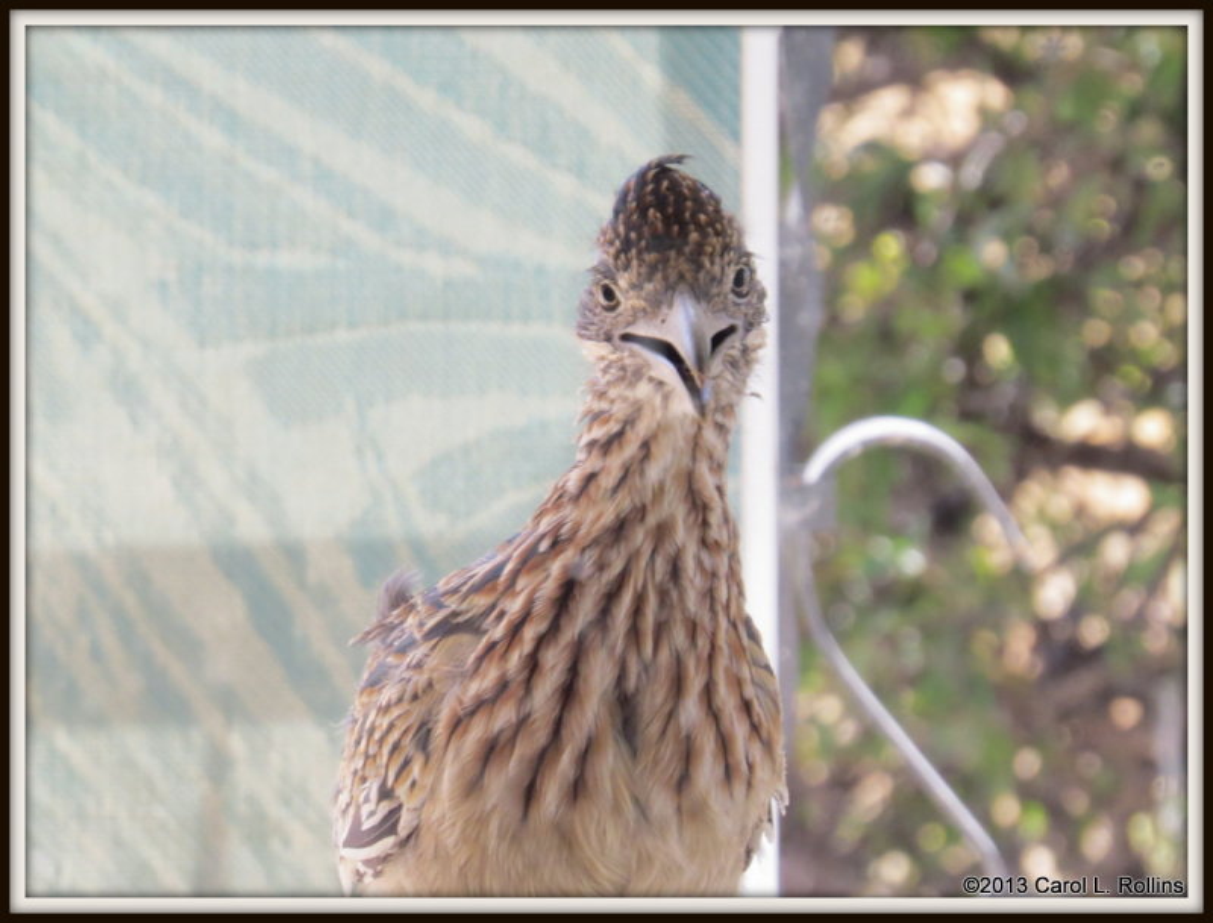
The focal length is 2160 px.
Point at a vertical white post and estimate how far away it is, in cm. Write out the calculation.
Pixel: (766, 369)
Edges: (760, 29), (766, 890)
Size in the image = sqrt((766 - 760)^2 + (890 - 29)^2) = 861 px
Physical size ≈ 28.5 cm
Depth = focal length * physical size / size in the image = 2160 * 28.5 / 861 = 71.5 cm
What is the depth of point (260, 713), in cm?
77.4
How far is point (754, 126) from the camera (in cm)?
71.0
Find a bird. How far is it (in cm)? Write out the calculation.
Pixel: (589, 622)
Edges: (504, 894), (716, 197)
Size in the image = sqrt((716 - 504)^2 + (894 - 197)^2) = 729 px
Physical size ≈ 22.1 cm
Depth = focal length * physical size / size in the image = 2160 * 22.1 / 729 = 65.5 cm
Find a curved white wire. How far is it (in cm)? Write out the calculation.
Pixel: (830, 644)
Edges: (889, 417), (989, 872)
Size in the image = sqrt((989 - 889)^2 + (872 - 417)^2) = 466 px
Physical size ≈ 18.2 cm
Depth = focal length * physical size / size in the image = 2160 * 18.2 / 466 = 84.4 cm
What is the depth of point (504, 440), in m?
0.727
